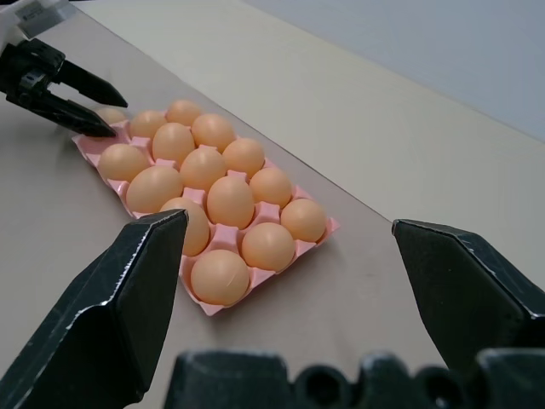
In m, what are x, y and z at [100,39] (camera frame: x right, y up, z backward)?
(-0.286, 0.278, -0.572)

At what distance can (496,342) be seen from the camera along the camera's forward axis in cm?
6.1

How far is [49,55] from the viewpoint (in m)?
0.320

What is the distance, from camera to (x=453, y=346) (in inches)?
2.86

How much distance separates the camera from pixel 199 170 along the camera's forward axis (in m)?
0.290

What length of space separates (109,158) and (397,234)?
0.258m

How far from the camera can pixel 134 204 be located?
26.6 cm

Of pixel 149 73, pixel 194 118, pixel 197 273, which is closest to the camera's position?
pixel 197 273

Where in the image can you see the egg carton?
(329, 225)

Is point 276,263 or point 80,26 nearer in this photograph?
point 276,263

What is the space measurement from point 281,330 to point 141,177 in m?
0.161

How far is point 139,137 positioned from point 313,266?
207mm

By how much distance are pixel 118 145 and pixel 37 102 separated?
89 mm

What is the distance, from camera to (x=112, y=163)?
0.284 m

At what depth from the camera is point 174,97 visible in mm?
463

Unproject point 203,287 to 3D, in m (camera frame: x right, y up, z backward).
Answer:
(-0.043, -0.056, -0.223)

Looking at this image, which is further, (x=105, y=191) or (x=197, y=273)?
(x=105, y=191)

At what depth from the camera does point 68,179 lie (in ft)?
1.050
